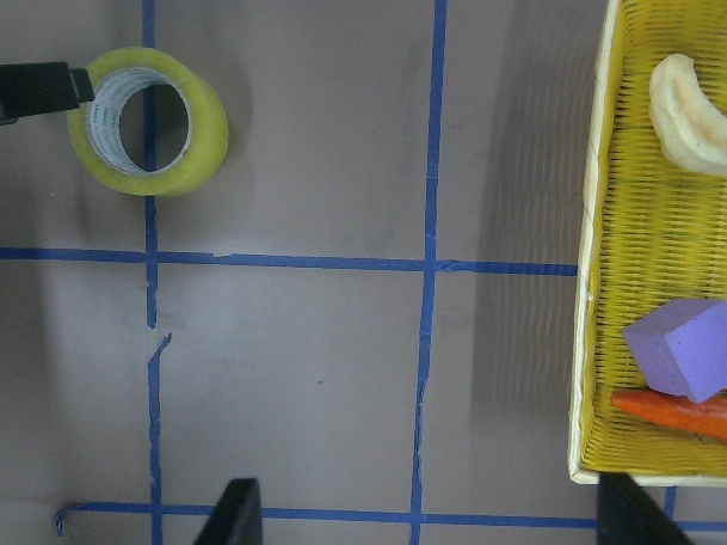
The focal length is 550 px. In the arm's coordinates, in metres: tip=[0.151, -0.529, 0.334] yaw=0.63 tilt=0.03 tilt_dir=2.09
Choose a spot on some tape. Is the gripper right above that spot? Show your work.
Tape: pixel (125, 71)
Going straight down, the gripper lands at: (400, 325)
Error right in the image: about -0.206 m
Error up in the image: about 0.207 m
Image right, in the arm's axes = (cos(yaw), sin(yaw)) = (cos(0.63), sin(0.63)) = (0.808, 0.589)
Image up, in the arm's axes = (-sin(yaw), cos(yaw)) = (-0.589, 0.808)
Move = error right * image right + error up * image up = -0.206 * (0.808, 0.589) + 0.207 * (-0.589, 0.808) = (-0.288, 0.046) m
Target = tip + move = (0.151, -0.529) + (-0.288, 0.046) = (-0.137, -0.483) m
Distance to move = sqrt((-0.288)^2 + 0.046^2) = 0.292 m
Lined up (within 0.02 m)? 0.292 >= 0.02, so no
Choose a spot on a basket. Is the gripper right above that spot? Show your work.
Basket: pixel (670, 233)
Going straight down, the gripper lands at: (400, 325)
Error right in the image: about 0.233 m
Error up in the image: about 0.077 m
Image right, in the arm's axes = (cos(yaw), sin(yaw)) = (cos(0.63), sin(0.63)) = (0.808, 0.589)
Image up, in the arm's axes = (-sin(yaw), cos(yaw)) = (-0.589, 0.808)
Move = error right * image right + error up * image up = 0.233 * (0.808, 0.589) + 0.077 * (-0.589, 0.808) = (0.143, 0.199) m
Target = tip + move = (0.151, -0.529) + (0.143, 0.199) = (0.294, -0.330) m
Distance to move = sqrt(0.143^2 + 0.199^2) = 0.245 m
Lined up (within 0.02 m)? 0.245 >= 0.02, so no
